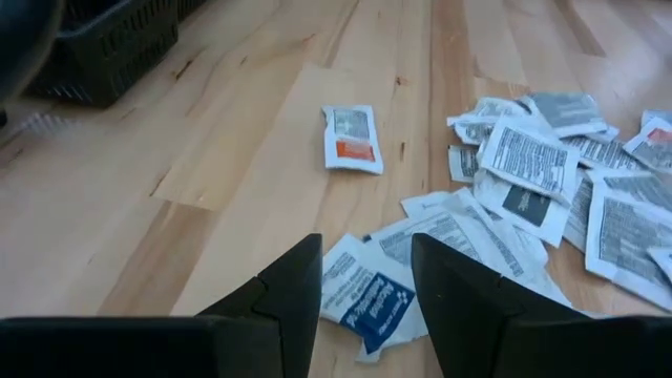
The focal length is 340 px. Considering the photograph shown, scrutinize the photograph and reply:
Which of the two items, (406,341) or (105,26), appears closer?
(406,341)

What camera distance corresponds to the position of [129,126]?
0.655 feet

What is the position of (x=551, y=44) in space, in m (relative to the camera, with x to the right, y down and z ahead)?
(0.206, -0.142, 0.324)

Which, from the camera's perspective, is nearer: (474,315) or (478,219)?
(474,315)

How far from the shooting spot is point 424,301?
94mm

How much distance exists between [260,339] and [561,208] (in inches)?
6.88

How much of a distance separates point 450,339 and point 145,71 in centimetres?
24.8

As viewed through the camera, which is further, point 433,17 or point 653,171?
point 433,17

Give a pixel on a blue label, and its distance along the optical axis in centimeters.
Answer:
(370, 297), 13.5 centimeters

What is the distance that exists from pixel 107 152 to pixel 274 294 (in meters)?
0.169

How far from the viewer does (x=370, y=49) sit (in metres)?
0.285

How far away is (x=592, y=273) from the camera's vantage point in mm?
155

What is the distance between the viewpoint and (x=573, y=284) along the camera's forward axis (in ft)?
0.496

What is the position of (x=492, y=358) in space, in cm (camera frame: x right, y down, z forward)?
(2.8, 3.0, 6.1)

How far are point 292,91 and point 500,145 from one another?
0.138 m

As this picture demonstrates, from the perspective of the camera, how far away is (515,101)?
0.790ft

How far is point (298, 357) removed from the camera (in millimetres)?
72

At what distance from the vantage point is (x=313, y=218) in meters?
0.166
